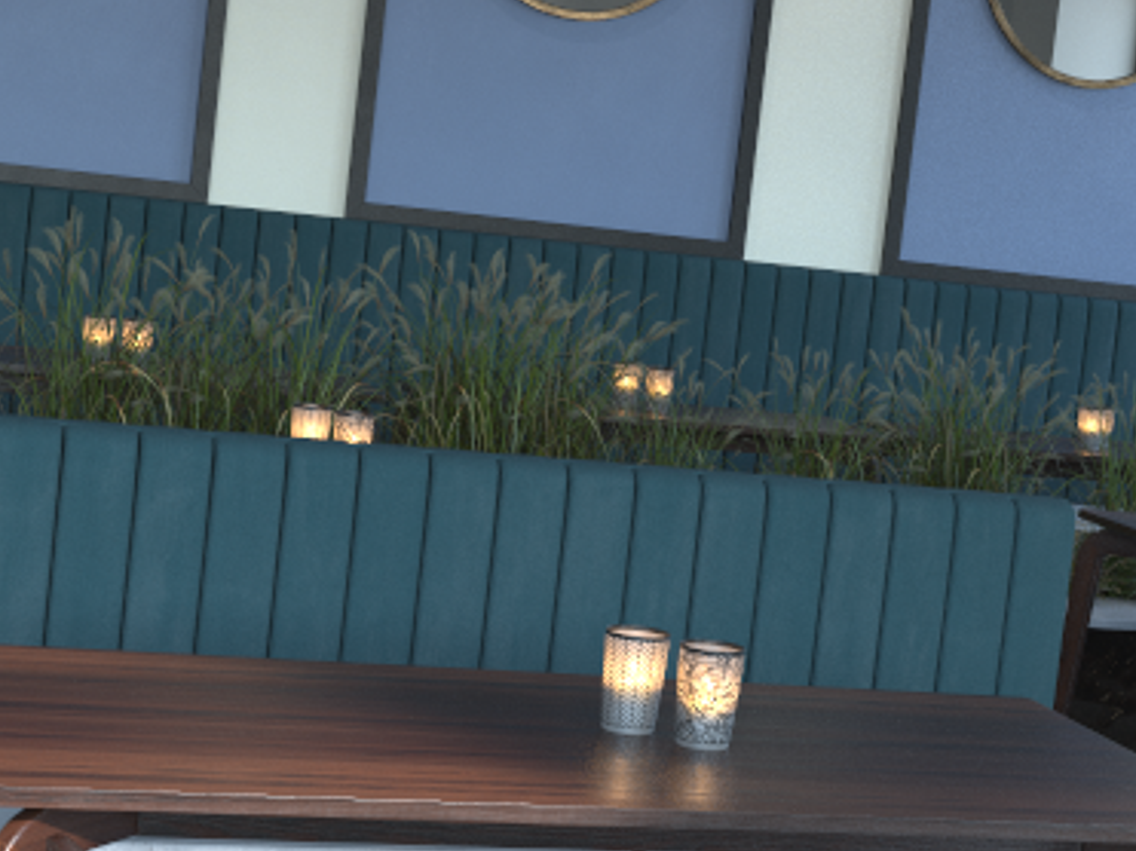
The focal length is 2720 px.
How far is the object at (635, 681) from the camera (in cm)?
324.4
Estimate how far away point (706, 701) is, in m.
3.167
